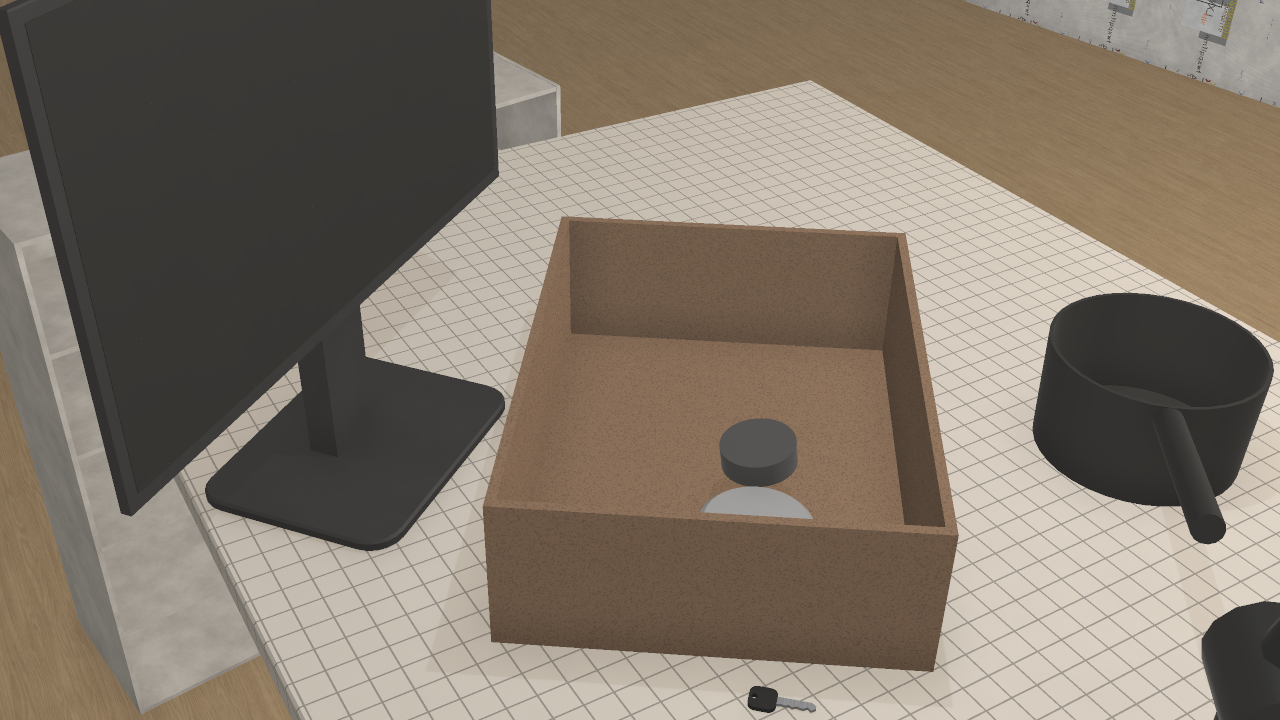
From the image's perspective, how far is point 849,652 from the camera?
91.6 centimetres

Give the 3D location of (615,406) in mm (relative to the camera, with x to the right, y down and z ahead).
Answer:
(-21, 40, 1166)

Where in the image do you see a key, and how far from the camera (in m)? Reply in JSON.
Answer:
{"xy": [772, 700], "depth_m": 0.893}

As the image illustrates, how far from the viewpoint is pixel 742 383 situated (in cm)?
119.8

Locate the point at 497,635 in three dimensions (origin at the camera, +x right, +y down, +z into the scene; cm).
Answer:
(-9.7, 18.8, 93.4)

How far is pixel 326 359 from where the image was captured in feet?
3.418

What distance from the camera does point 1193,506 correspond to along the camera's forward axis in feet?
2.895

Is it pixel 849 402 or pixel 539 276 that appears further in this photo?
pixel 539 276

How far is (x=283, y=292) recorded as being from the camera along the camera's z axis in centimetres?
94.8

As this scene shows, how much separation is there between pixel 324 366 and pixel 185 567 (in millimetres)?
1074

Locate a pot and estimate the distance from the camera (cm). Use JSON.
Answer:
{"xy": [1154, 370], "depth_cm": 118.5}

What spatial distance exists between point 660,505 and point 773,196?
554 millimetres

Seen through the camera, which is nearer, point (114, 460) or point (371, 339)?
point (114, 460)

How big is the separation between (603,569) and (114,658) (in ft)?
4.379

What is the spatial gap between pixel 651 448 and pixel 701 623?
0.762 ft

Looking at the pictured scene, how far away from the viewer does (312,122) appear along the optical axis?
3.075ft

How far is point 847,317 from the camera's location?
1.230m

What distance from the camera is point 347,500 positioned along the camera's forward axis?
104.6cm

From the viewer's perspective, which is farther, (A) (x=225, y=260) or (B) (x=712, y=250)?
(B) (x=712, y=250)
